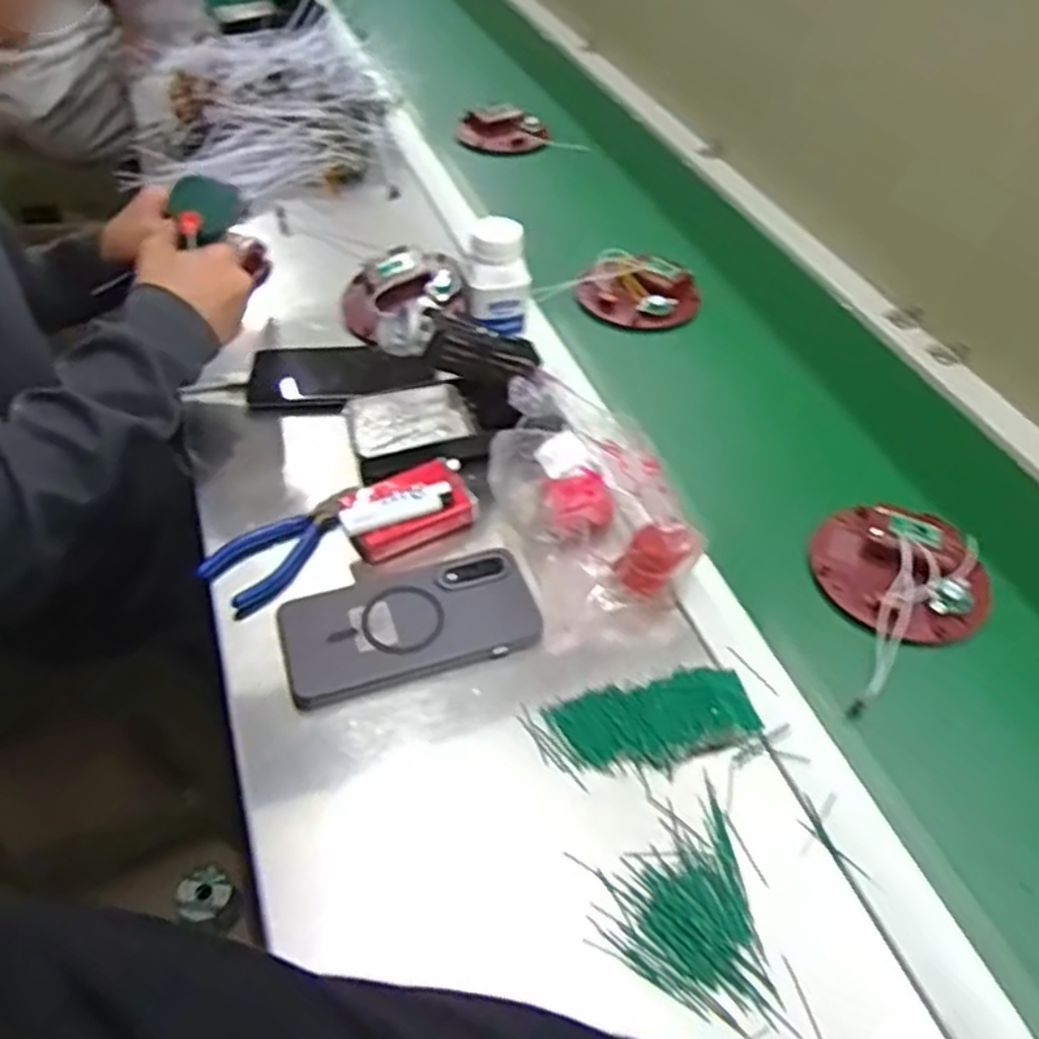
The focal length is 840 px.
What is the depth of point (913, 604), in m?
0.57
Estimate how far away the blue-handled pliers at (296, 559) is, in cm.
60.2
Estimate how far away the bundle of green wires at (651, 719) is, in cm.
51.5
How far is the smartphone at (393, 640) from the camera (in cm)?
55.8
